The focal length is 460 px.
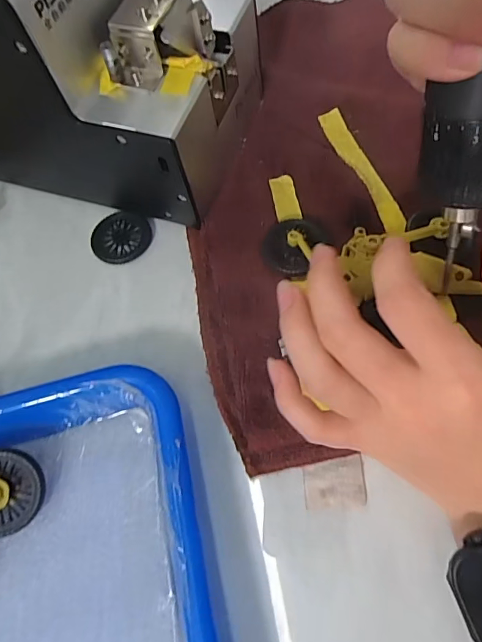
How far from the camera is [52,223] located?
305mm

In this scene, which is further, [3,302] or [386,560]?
[3,302]

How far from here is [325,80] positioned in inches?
12.51

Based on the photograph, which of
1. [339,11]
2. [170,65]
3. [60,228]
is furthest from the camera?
[339,11]

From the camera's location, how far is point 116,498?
0.228 meters

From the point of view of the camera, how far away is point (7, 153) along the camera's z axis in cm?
29.8

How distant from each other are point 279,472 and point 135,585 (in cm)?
8.1

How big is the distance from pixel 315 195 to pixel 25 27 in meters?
0.174

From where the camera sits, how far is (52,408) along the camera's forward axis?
23.5 cm

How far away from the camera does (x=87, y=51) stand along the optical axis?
23.8 centimetres

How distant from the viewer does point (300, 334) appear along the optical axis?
176mm

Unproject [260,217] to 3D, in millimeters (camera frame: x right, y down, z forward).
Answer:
(13, -65, 283)

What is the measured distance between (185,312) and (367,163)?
15.5cm

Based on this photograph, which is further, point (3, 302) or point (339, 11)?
point (339, 11)

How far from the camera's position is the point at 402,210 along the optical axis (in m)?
0.278

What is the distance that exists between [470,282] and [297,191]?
0.387ft

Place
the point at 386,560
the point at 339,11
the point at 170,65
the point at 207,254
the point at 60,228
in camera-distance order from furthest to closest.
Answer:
1. the point at 339,11
2. the point at 60,228
3. the point at 207,254
4. the point at 170,65
5. the point at 386,560

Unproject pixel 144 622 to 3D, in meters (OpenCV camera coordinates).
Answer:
(-0.041, 0.130, 0.208)

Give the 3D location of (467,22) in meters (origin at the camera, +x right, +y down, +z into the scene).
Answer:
(0.066, -0.087, 0.125)

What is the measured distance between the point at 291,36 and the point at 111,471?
12.95 inches

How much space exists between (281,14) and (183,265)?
0.230 m

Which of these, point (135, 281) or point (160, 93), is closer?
point (160, 93)

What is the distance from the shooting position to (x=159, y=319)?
274mm
